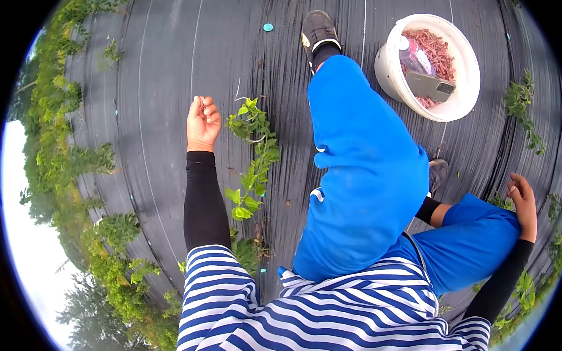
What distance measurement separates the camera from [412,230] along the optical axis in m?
0.64

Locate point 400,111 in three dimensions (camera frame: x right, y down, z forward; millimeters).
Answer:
(376, -206, 495)

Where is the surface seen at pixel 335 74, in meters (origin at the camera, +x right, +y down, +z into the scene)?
(0.078, -0.147, 0.242)

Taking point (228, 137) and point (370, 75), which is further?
point (228, 137)

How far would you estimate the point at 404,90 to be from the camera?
296 mm

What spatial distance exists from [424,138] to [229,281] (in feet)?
2.19

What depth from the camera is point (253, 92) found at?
1.861 feet

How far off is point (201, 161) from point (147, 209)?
999 mm

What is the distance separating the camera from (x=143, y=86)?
2.160ft

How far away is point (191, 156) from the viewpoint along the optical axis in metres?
0.39

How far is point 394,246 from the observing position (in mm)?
332

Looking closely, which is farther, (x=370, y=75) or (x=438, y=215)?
(x=370, y=75)

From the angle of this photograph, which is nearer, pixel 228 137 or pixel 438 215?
pixel 438 215

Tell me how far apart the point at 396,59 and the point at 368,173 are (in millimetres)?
289

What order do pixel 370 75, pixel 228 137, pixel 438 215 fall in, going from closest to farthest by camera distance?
pixel 438 215, pixel 370 75, pixel 228 137

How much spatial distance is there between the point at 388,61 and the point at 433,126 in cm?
34.1

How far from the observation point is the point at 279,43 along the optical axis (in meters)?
0.48

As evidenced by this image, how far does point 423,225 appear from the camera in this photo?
0.60 metres

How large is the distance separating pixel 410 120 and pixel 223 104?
62.8 cm

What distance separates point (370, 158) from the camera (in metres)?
0.16

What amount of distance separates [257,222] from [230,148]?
0.34 metres

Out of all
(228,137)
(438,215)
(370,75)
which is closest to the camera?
(438,215)

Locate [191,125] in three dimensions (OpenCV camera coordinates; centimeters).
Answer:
(-20.0, -11.1, 38.1)
